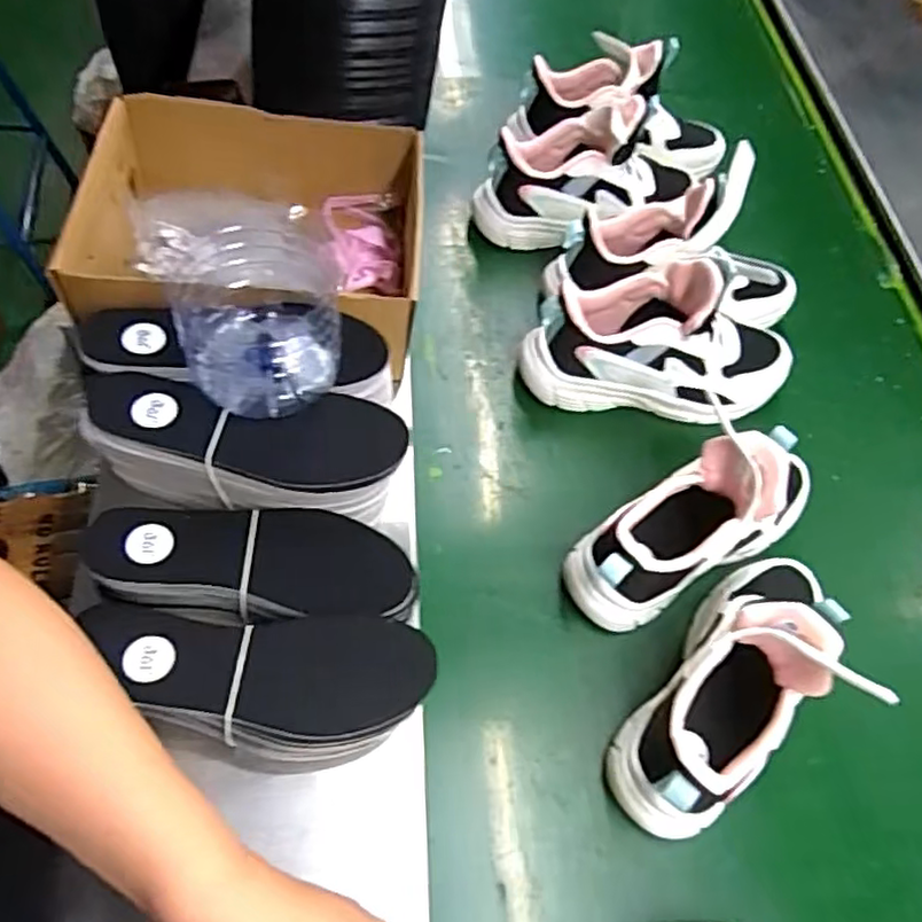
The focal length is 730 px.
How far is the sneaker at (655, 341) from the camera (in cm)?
65.5
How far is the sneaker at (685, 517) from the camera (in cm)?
56.1
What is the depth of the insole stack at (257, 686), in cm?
46.2
